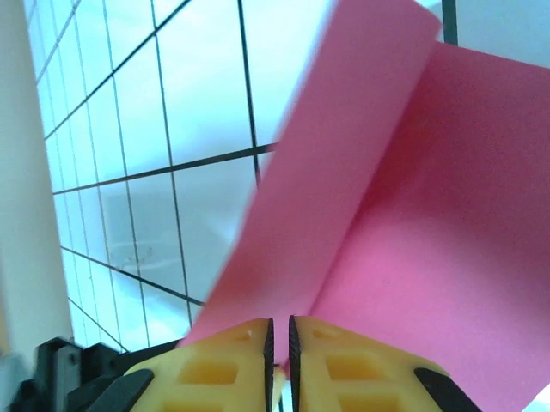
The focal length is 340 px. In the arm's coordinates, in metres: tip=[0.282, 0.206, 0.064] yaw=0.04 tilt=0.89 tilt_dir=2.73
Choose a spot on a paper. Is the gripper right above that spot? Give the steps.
Paper: at (438, 270)
Where the gripper would land: (389, 286)
Offset right in the picture ≈ 0.018 m
Offset up in the picture ≈ 0.010 m
Picture right, in the arm's axes = (cos(yaw), sin(yaw)) = (cos(0.04), sin(0.04)) = (0.999, 0.040)
Picture up, in the arm's axes = (-sin(yaw), cos(yaw)) = (-0.040, 0.999)
Move = offset right × picture right + offset up × picture up = 0.018 × (0.999, 0.040) + 0.010 × (-0.040, 0.999) = (0.018, 0.011) m
New position = tip + move = (0.282, 0.206) + (0.018, 0.011) = (0.300, 0.217) m
Length of the move = √(0.018² + 0.011²) = 0.021 m
Lined up (within 0.02 m)? 0.021 ≥ 0.02, so no
